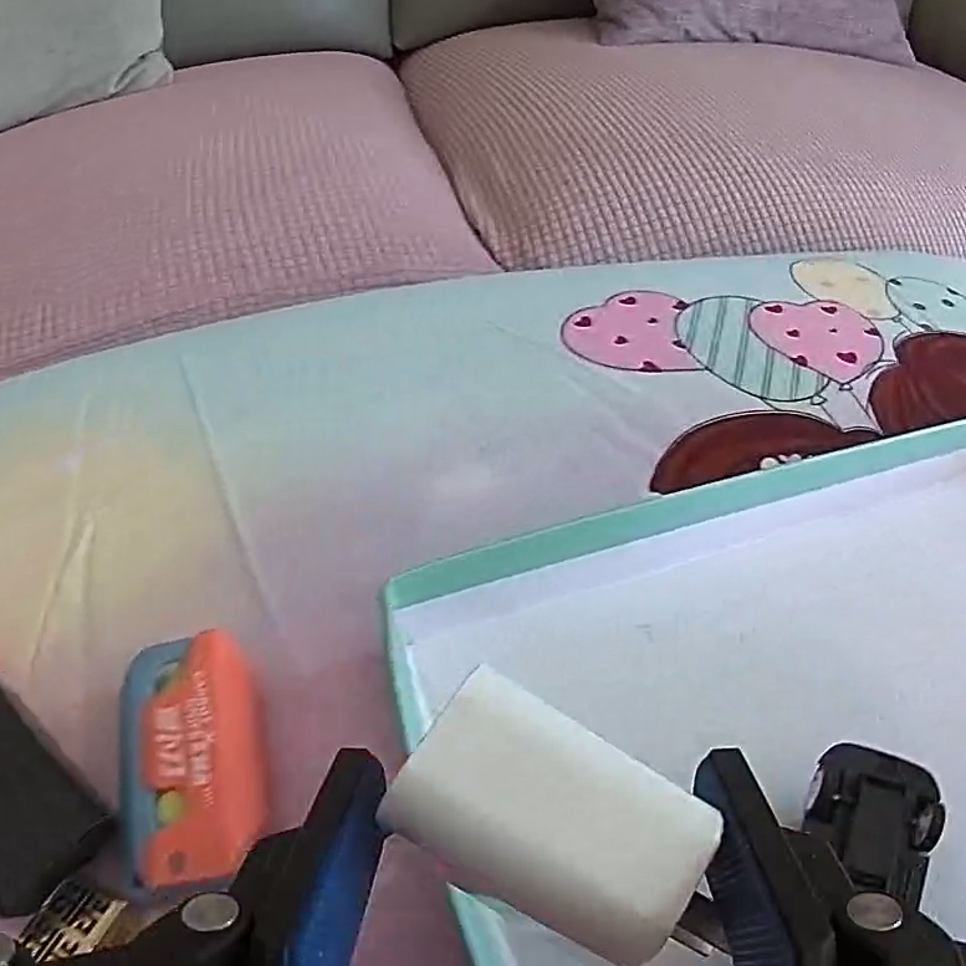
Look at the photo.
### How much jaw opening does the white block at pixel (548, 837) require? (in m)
0.026 m.

